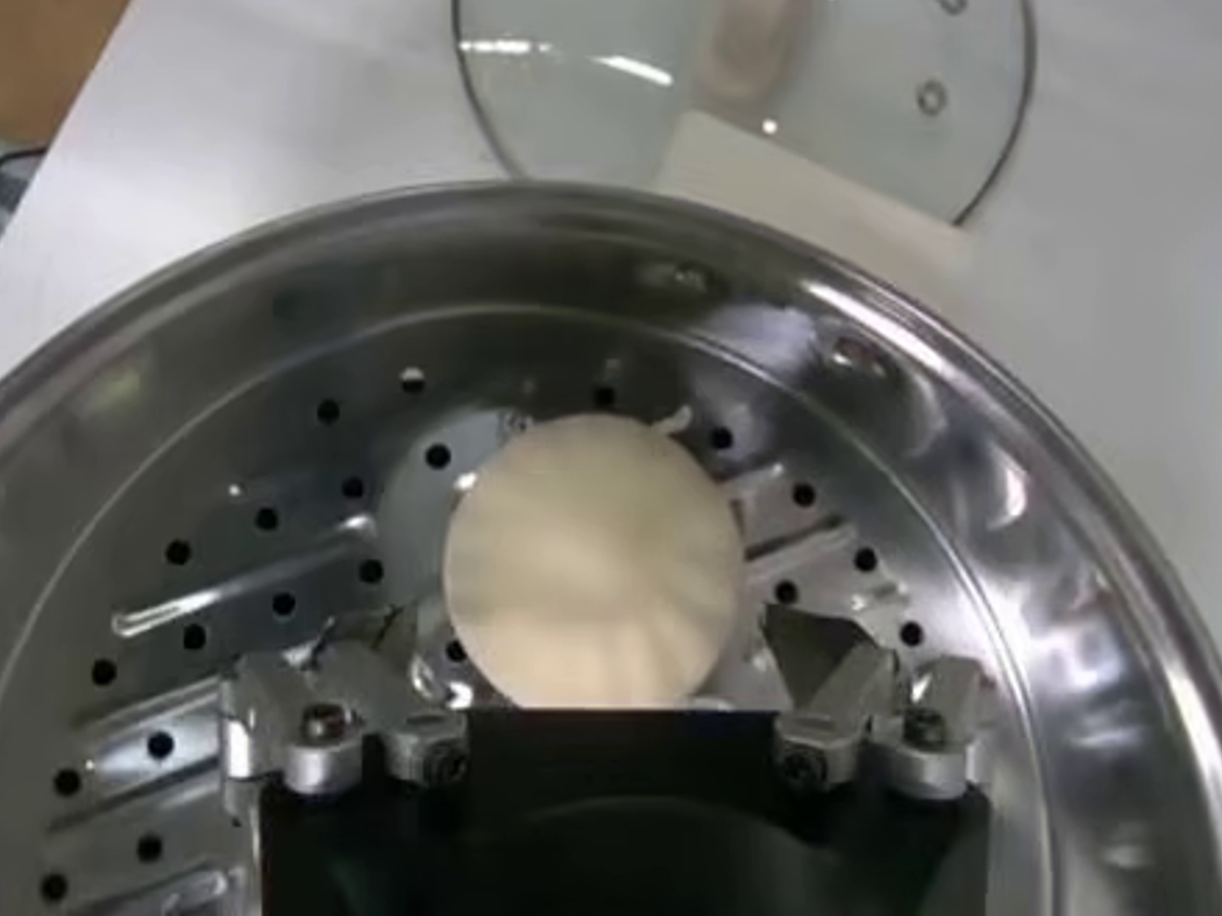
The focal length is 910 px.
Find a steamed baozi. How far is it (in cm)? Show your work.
Pixel: (591, 566)
Endpoints: (443, 561), (744, 561)
Size in pixels = 744 - 443 = 301 px
Physical size: about 7.2 cm
Depth = focal length * physical size / size in pixels = 910 * 7.2 / 301 = 21.8 cm
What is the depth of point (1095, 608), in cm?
19.2
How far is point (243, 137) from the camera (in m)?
0.425
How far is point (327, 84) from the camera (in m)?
0.431
